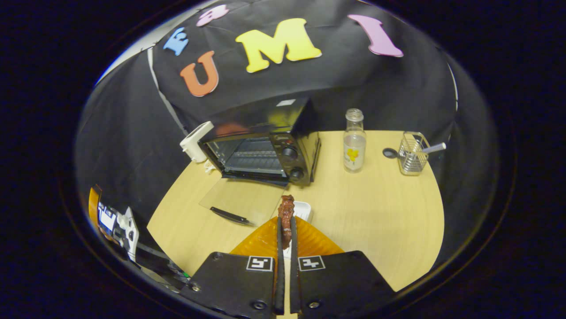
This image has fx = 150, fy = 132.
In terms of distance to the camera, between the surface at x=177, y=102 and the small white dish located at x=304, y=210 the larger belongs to the surface at x=177, y=102.
